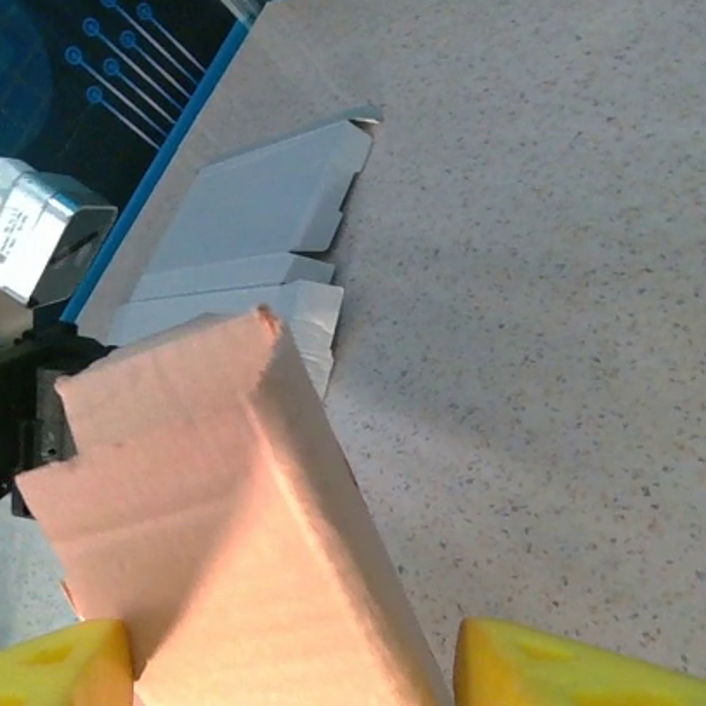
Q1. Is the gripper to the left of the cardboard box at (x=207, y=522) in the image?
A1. no

